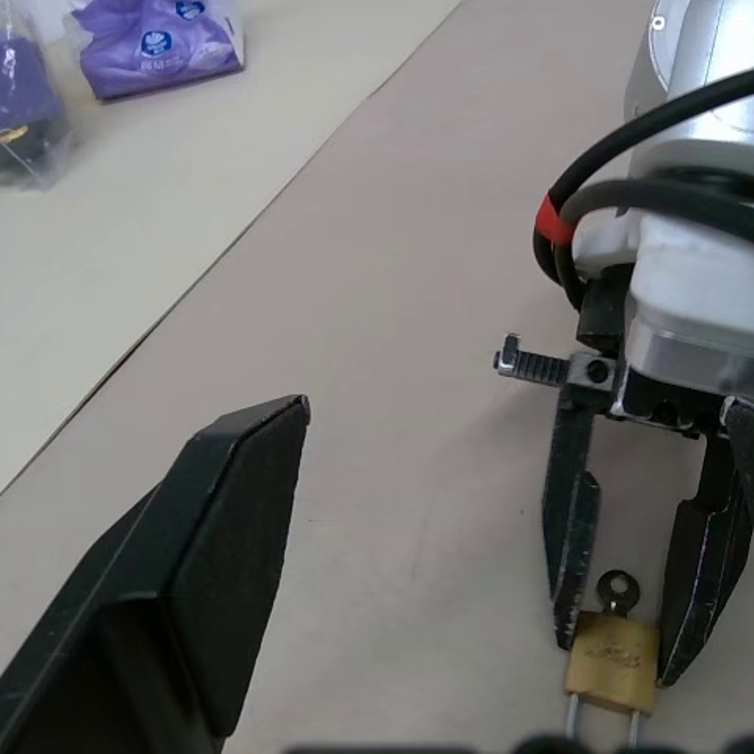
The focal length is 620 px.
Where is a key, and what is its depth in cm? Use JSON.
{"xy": [613, 652], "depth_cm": 17.1}
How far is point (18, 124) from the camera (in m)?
0.398
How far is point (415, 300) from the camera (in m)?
0.273
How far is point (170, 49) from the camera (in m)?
0.455
